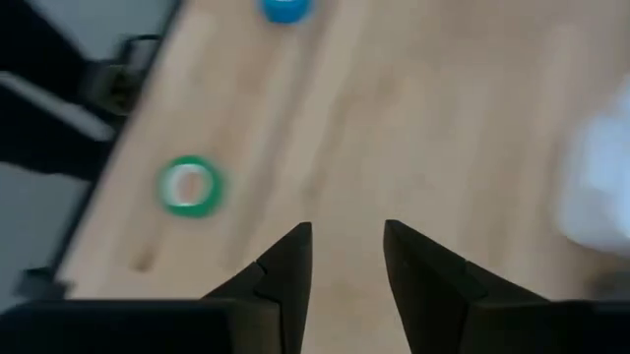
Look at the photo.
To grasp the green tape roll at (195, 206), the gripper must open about 6 cm.
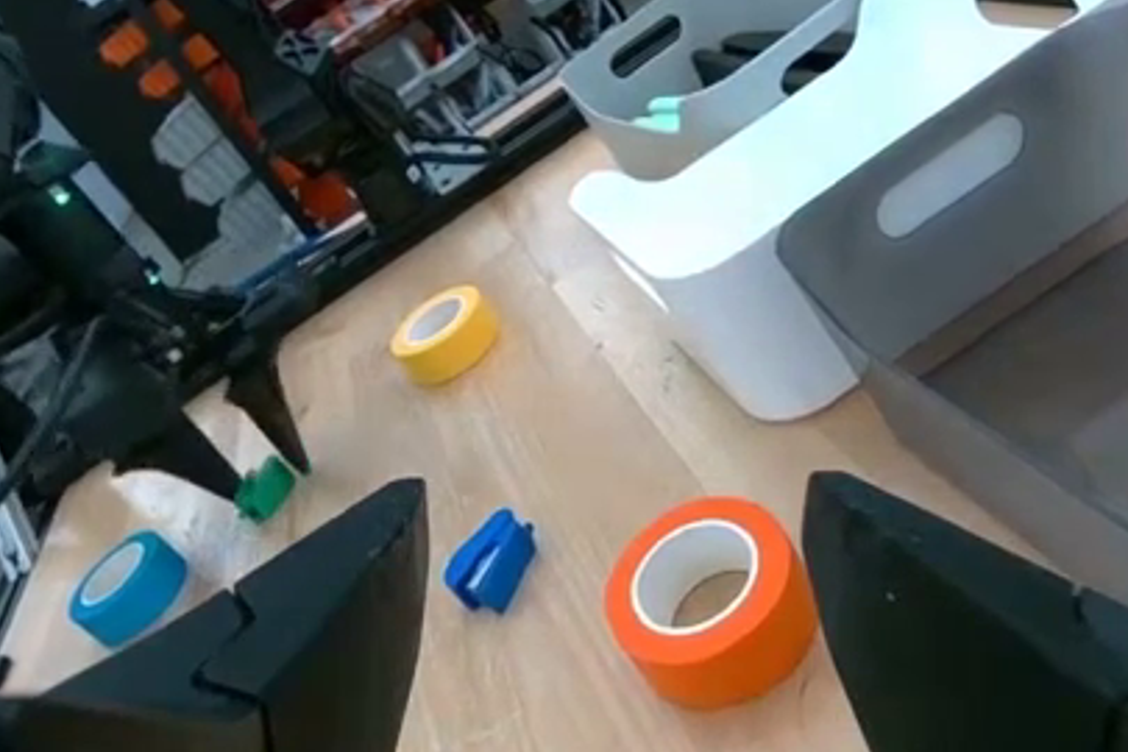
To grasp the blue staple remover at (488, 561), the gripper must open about 3 cm.
